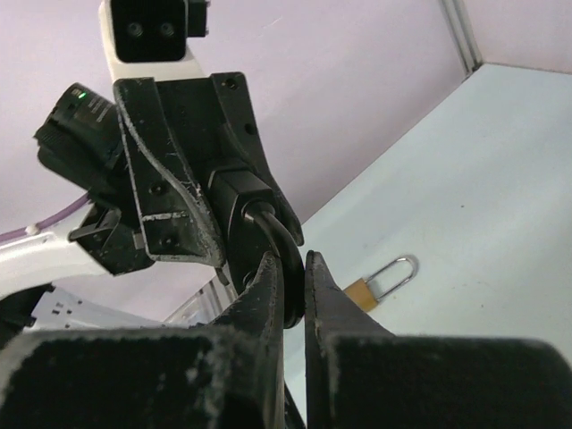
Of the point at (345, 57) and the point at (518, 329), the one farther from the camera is the point at (345, 57).
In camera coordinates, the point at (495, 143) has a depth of 63.4 cm.
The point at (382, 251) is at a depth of 63.1 cm.
